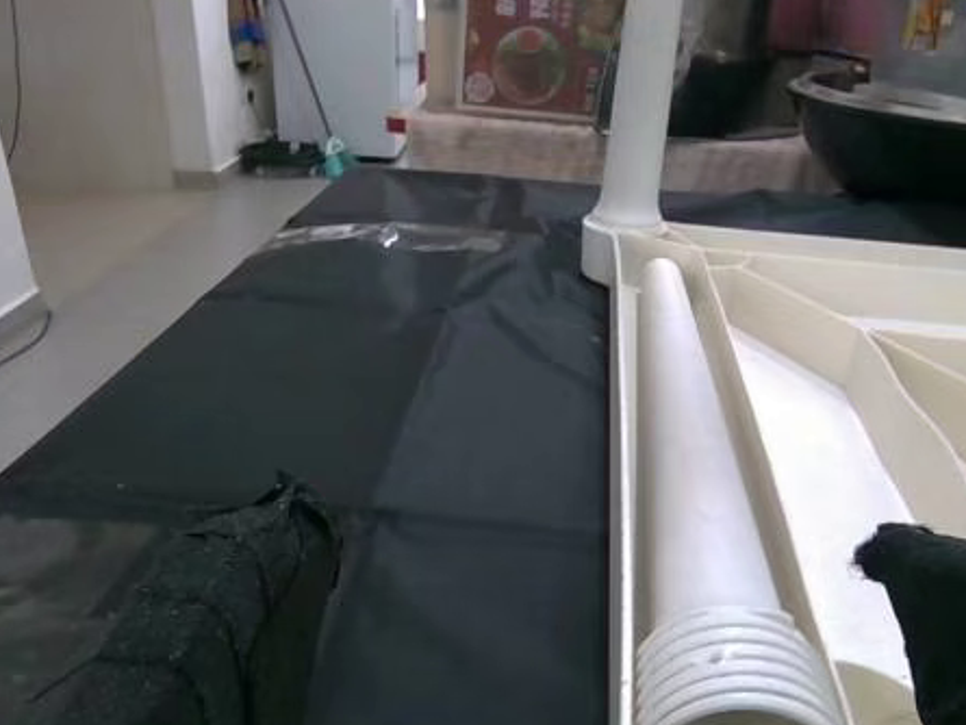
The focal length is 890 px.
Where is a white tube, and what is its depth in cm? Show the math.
Pixel: (634, 150)
Opposite edges: (619, 65), (673, 71)
Span in pixels = sqrt((673 - 619)^2 + (71 - 65)^2) = 54 px
True span: about 3.3 cm
Depth = focal length * true span / span in pixels = 890 * 3.3 / 54 = 54.4 cm
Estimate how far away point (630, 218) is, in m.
0.58
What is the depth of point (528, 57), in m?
1.11
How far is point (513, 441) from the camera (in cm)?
38.9
